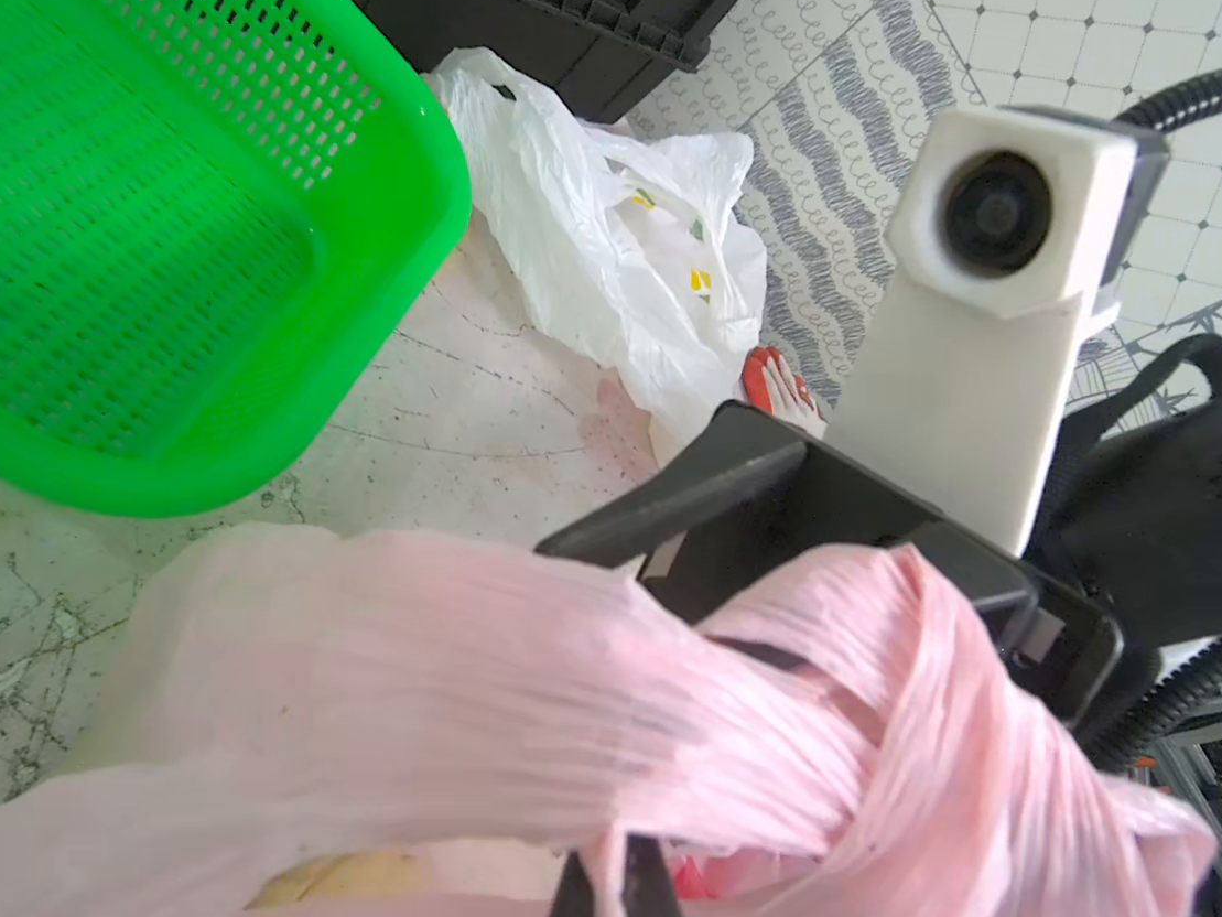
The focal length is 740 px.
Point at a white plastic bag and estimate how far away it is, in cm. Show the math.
Location: (626, 245)
Opposite edges: (468, 48), (752, 348)
Apparent size = √((752 − 468)² + (348 − 48)²) = 413 px
Actual size ≈ 27.1 cm
Distance = focal length × actual size / apparent size = 740 × 27.1 / 413 = 48.6 cm
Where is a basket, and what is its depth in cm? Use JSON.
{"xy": [31, 135], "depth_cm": 32.7}
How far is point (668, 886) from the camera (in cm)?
8.2
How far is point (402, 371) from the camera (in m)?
0.43
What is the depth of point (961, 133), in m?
0.14
